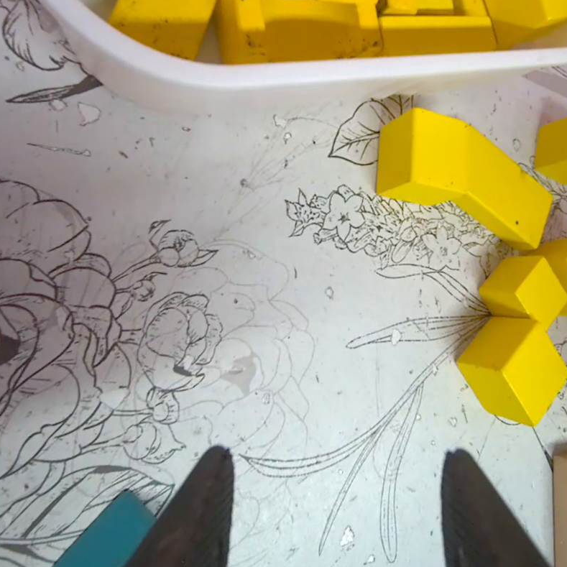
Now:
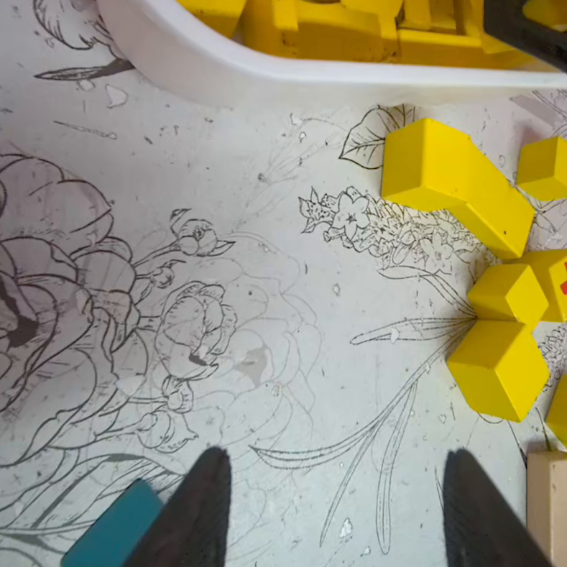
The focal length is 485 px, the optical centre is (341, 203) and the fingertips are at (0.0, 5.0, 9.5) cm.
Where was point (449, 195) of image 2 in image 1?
[444, 189]
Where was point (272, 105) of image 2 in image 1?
[253, 108]
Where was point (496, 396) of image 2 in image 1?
[506, 398]
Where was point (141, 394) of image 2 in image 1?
[126, 407]
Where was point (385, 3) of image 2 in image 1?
out of view
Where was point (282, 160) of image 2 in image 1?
[265, 163]
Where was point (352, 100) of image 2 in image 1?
[337, 96]
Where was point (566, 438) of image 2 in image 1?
out of view
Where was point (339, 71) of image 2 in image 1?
[308, 71]
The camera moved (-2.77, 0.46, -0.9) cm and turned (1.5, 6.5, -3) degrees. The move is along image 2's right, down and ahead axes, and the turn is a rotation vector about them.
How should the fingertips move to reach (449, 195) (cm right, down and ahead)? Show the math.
Match in image 1: (444, 189)
Lens distortion: small
With the camera's turn undone = (444, 189) rotated by (-1.5, -6.5, 3) degrees = (388, 206)
Parallax in x = 388 - 449 = -61 px
Pixels from centre = 388 - 341 = 47 px
Depth = (focal length * move right - pixels from centre * move ahead) / parallax = (485 * (-2.77) - 47 * (-0.9)) / (-61) = (-1343.45 - (-42.3)) / (-61) = -1301.15 / (-61) = 21.3 cm
Right of the camera = (x - centre x) * depth / focal length = (449 - 341) * 21.3 / 485 = 4.7 cm
Down from the camera = (y - centre y) * depth / focal length = (195 - 203) * 21.3 / 485 = -0.4 cm
Offset = (right, down, depth) - fingertips = (4.7, -0.4, 21.3) - (0.0, 5.0, 9.5) = (4.7, -5.4, 11.8) cm
Between the fingers? no
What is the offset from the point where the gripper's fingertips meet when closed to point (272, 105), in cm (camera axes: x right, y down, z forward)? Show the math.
Match in image 1: (253, 108)
Lens distortion: small
With the camera's turn undone = (253, 108) rotated by (-1.5, -6.5, 3) degrees = (200, 113)
Parallax in x = 200 - 272 = -72 px
Pixels from centre = 200 - 341 = -141 px
Depth = (focal length * move right - pixels from centre * move ahead) / parallax = (485 * (-2.77) - (-141) * (-0.9)) / (-72) = (-1343.45 - 126.9) / (-72) = -1470.35 / (-72) = 20.4 cm
Right of the camera: about -2.9 cm
Down from the camera: about -3.9 cm
Offset = (right, down, depth) - fingertips = (-2.9, -3.9, 20.4) - (0.0, 5.0, 9.5) = (-2.9, -8.9, 10.9) cm
Between the fingers? no
